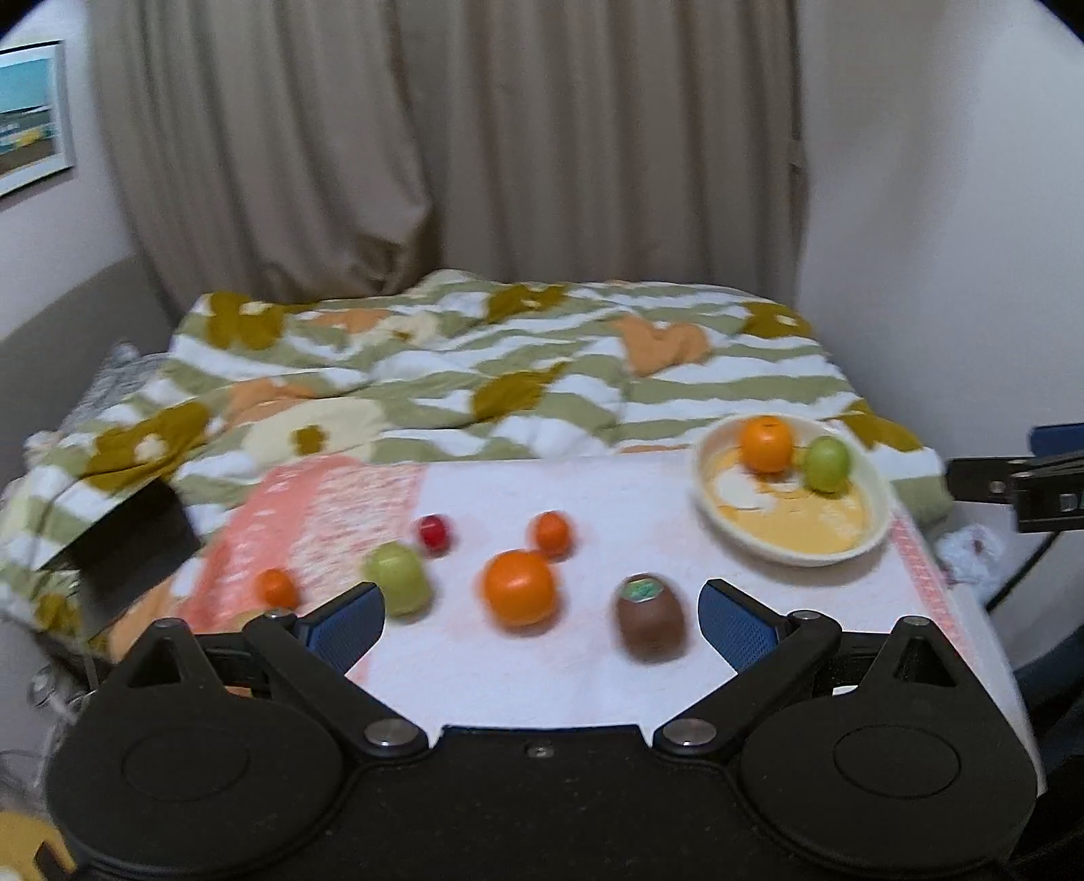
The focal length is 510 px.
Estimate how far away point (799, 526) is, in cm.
40.3
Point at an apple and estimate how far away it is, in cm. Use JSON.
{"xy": [393, 567], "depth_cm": 35.3}
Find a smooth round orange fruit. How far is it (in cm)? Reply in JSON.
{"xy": [517, 579], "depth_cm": 34.5}
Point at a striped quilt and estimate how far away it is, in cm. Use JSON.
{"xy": [465, 365], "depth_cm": 105.2}
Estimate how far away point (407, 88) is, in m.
1.069
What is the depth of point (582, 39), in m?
0.989
